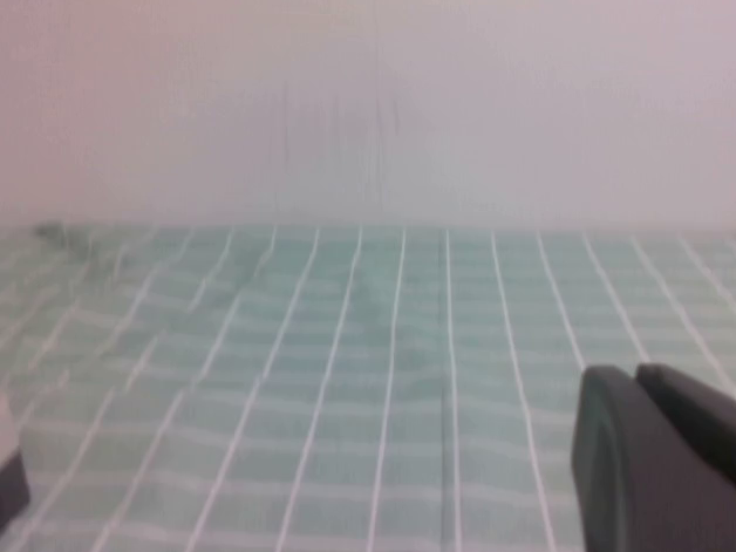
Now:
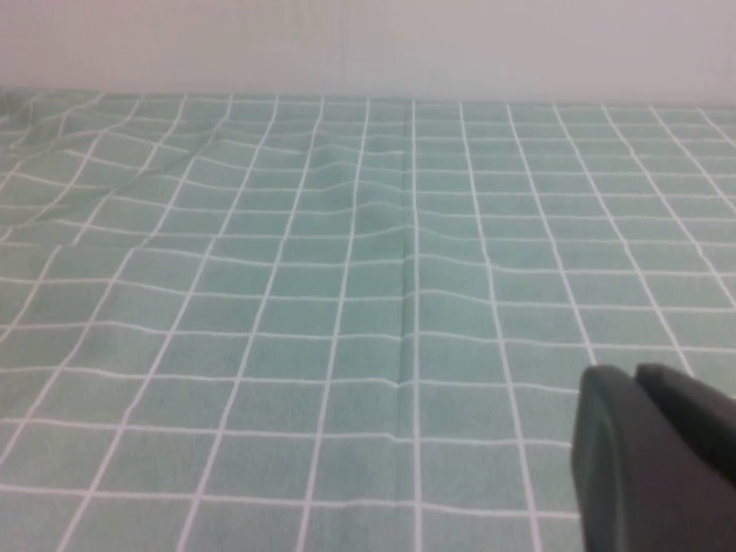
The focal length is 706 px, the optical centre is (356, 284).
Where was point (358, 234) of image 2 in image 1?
[396, 374]
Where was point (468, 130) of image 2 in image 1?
[501, 263]
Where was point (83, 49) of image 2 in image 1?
[139, 190]
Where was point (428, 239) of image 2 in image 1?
[465, 381]
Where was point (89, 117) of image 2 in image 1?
[142, 254]
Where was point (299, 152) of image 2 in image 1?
[338, 288]
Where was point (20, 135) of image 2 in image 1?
[78, 273]
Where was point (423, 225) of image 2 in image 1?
[460, 365]
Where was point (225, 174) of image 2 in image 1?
[269, 311]
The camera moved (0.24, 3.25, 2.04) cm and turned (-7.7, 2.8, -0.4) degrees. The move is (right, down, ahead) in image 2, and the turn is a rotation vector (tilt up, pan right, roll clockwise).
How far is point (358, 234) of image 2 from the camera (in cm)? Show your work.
In image 1: (396, 374)
Lens distortion: small
Corrected for the turn = (396, 374) rotated by (7.7, -2.8, 0.4) degrees = (361, 279)
Disparity in y = 279 - 234 = 45 px
Pixels from centre = 279 - 284 = -5 px
Depth = (focal length * move down - pixels from centre * move ahead) / disparity = (706 * 3.25 - (-5) * 2.04) / 45 = (2294.5 - (-10.2)) / 45 = 2304.7 / 45 = 51.2 cm
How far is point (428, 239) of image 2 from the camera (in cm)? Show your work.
In image 1: (465, 381)
Lens distortion: small
Corrected for the turn = (465, 381) rotated by (7.7, -2.8, 0.4) degrees = (429, 286)
Disparity in y = 286 - 239 = 47 px
Pixels from centre = 286 - 284 = 2 px
Depth = (focal length * move down - pixels from centre * move ahead) / disparity = (706 * 3.25 - 2 * 2.04) / 47 = (2294.5 - 4.08) / 47 = 2290.42 / 47 = 48.7 cm
